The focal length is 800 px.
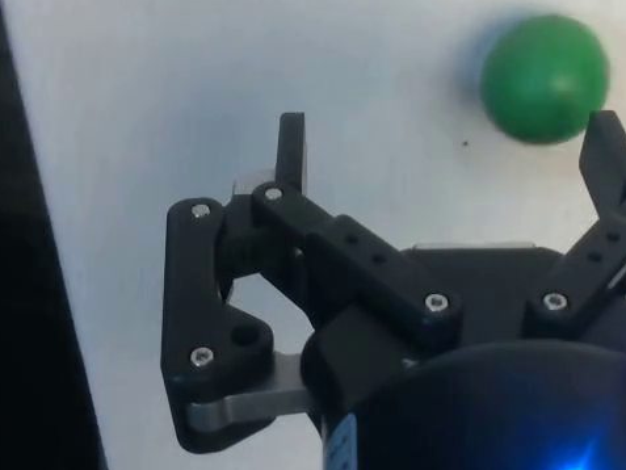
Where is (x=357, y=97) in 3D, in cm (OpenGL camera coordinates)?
(1.8, 5.5, -31.8)

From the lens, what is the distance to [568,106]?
10.35 inches

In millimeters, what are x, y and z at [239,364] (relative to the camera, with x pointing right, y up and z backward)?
(-13, -23, -143)

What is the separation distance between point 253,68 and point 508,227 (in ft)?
0.426

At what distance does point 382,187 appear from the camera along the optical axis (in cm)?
34.5

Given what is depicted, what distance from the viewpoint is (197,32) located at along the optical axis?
0.311m

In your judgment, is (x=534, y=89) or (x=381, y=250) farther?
(x=534, y=89)

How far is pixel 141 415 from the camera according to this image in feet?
1.578

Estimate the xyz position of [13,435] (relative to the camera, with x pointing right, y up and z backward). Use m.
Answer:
(-0.461, -0.309, -1.265)

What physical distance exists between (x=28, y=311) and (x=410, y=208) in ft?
3.900

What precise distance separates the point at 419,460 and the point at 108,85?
10.37 inches

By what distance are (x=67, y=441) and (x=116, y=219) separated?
96.9 centimetres

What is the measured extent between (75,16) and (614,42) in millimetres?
203

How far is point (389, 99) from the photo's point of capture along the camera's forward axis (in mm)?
317

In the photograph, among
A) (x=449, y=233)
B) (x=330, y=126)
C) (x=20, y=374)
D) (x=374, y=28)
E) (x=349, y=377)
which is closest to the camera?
(x=349, y=377)

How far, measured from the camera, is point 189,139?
344 mm

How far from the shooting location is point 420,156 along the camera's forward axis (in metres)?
0.332

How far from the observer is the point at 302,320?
0.407 metres

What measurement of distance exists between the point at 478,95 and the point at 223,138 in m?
0.108

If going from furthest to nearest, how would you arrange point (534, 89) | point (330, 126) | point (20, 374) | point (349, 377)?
point (20, 374) > point (330, 126) > point (534, 89) > point (349, 377)

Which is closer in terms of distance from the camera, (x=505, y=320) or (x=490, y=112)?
(x=505, y=320)

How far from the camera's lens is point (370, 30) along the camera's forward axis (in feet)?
0.983
